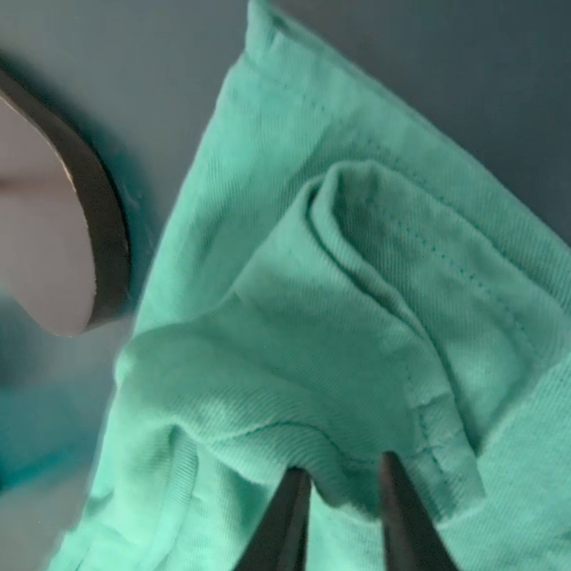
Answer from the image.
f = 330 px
> Where is the pants seen at column 364, row 306 left-right relative to the gripper fingers, and how far? In inches, please.
0.4 inches to the right
> Vertical offset of the pants seen at column 364, row 306 w.r.t. gripper axis, tool frame. In inches, please.
1.3 inches up
